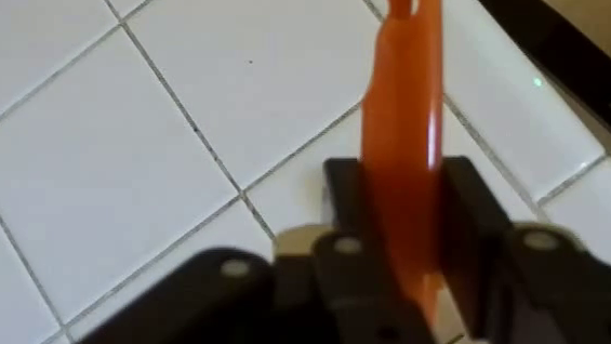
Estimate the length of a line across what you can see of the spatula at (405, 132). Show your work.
Real span ≈ 1.6 cm
Endpoints: (361, 132), (441, 132)
Span in pixels = 441 − 361 = 80 px
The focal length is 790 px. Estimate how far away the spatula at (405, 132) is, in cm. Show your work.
Distance = focal length × real span ÷ span in pixels = 790 × 1.6 ÷ 80 = 15.8 cm
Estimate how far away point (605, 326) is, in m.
0.099
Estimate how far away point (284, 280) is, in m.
0.126
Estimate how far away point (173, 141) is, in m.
0.401
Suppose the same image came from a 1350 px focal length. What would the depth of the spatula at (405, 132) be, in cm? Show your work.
Distance = focal length × real span ÷ span in pixels = 1350 × 1.6 ÷ 80 = 27.0 cm
